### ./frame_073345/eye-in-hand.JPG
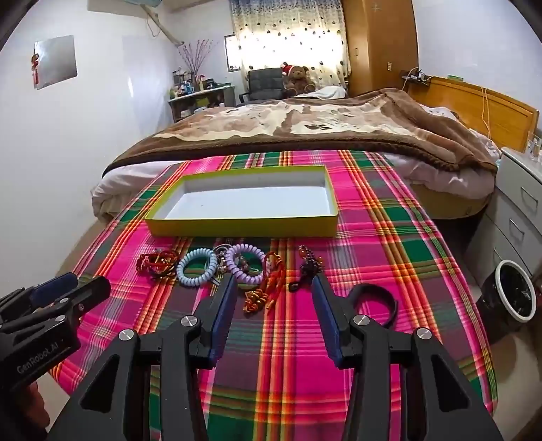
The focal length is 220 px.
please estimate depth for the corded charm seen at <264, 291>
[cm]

21.1 centimeters.

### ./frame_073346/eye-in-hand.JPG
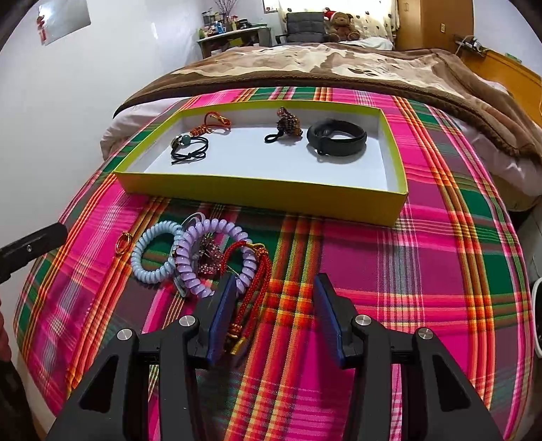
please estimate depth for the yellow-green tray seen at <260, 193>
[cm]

15.2 centimeters.

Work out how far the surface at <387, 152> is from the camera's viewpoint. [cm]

17.7 centimeters.

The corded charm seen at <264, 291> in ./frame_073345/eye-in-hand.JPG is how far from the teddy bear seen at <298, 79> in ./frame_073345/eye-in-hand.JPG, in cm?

264.6 centimeters.

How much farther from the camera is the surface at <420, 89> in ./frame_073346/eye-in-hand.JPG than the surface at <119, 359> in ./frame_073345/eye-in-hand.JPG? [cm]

31.3 centimeters.

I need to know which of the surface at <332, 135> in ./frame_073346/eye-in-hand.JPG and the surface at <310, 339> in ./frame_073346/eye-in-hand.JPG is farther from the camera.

The surface at <332, 135> in ./frame_073346/eye-in-hand.JPG.

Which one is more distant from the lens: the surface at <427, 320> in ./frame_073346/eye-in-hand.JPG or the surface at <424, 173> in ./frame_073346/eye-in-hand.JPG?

The surface at <424, 173> in ./frame_073346/eye-in-hand.JPG.

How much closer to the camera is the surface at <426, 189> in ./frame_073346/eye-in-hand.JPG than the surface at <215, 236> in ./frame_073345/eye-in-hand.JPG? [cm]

12.8 centimeters.

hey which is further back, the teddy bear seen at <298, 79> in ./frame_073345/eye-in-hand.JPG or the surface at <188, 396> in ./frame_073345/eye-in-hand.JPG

The teddy bear seen at <298, 79> in ./frame_073345/eye-in-hand.JPG.

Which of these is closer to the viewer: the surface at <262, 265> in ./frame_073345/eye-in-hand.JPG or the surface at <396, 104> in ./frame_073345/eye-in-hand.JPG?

The surface at <262, 265> in ./frame_073345/eye-in-hand.JPG.

